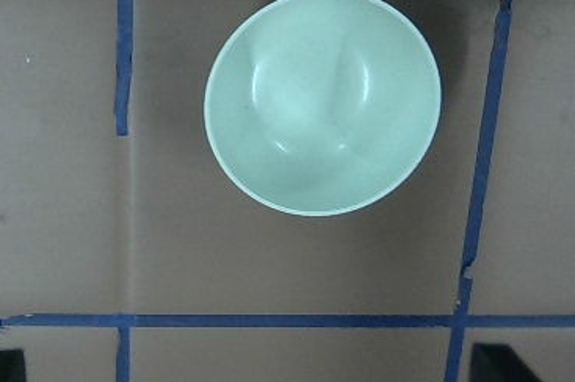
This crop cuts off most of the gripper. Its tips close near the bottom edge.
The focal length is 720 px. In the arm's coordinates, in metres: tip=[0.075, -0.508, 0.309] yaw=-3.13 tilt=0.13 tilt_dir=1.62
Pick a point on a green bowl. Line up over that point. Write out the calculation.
Green bowl: at (323, 86)
Spot straight below the gripper: (209, 105)
Error right in the picture ≈ 0.074 m
Error up in the picture ≈ -0.001 m
Picture right, in the arm's axes = (cos(yaw), sin(yaw)) = (cos(-3.13), sin(-3.13)) = (-1.000, -0.012)
Picture up, in the arm's axes = (-sin(yaw), cos(yaw)) = (0.012, -1.000)
Move = error right * picture right + error up * picture up = 0.074 * (-1.000, -0.012) + (-0.001) * (0.012, -1.000) = (-0.074, 0.000) m
Goal = tip + move = (0.075, -0.508) + (-0.074, 0.000) = (0.001, -0.508) m
Distance to move = sqrt((-0.074)^2 + 0.000^2) = 0.074 m
Lined up before the move (within 0.02 m)? 0.074 >= 0.02, so no
